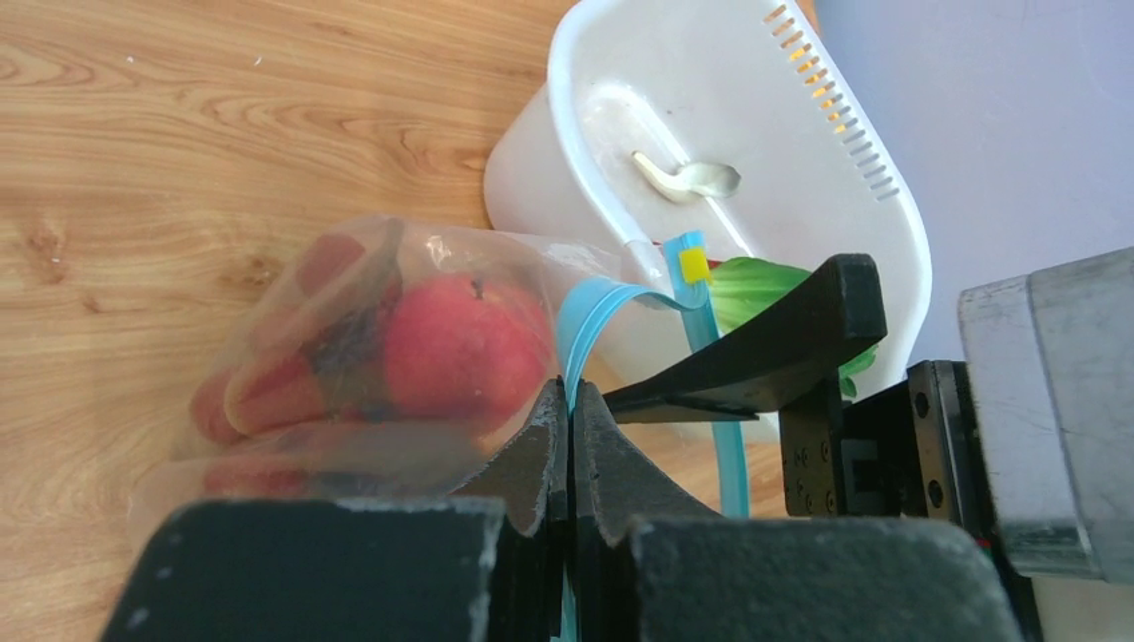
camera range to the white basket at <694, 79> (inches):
20
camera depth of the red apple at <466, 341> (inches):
9
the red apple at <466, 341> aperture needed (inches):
3
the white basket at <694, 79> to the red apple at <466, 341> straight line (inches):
15
